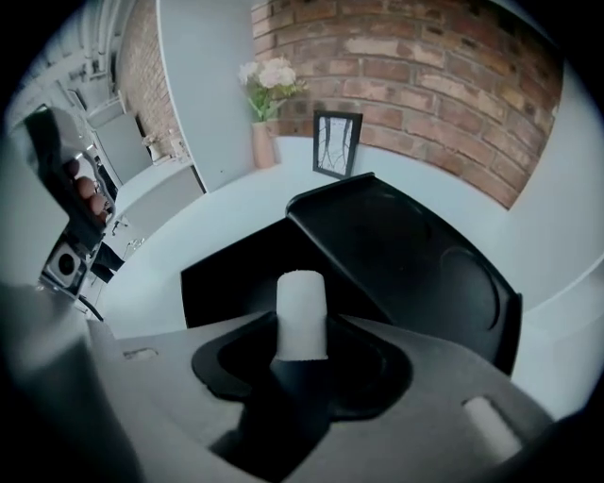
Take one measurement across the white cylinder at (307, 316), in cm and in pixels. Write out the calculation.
True size ~ 3.4 cm
Endpoints: (277, 316), (326, 316)
Size in pixels = 326 - 277 = 49 px
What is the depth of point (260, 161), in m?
0.392
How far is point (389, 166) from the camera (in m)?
0.280
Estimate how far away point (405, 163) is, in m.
0.255
